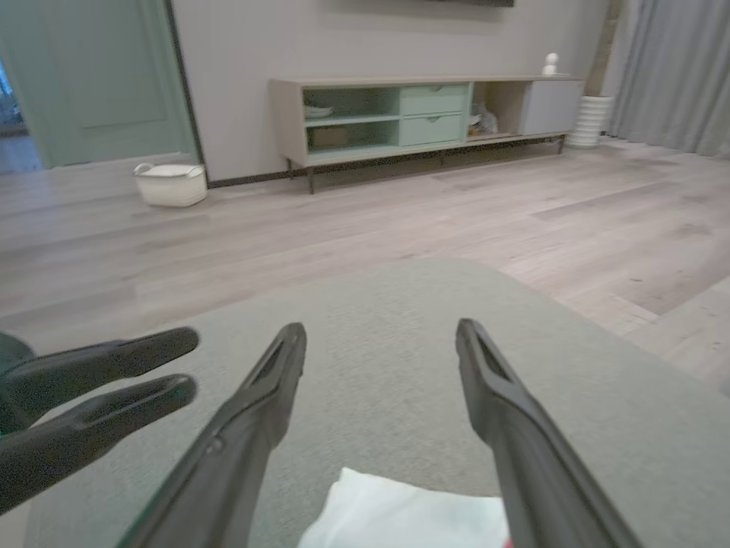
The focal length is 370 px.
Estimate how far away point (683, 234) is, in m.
1.470
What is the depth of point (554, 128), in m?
2.461
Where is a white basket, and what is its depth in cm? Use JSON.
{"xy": [169, 183], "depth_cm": 171.6}
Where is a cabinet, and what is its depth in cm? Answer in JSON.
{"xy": [420, 113], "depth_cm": 194.9}
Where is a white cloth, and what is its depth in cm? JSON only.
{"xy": [405, 517], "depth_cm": 18.6}
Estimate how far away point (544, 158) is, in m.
2.532
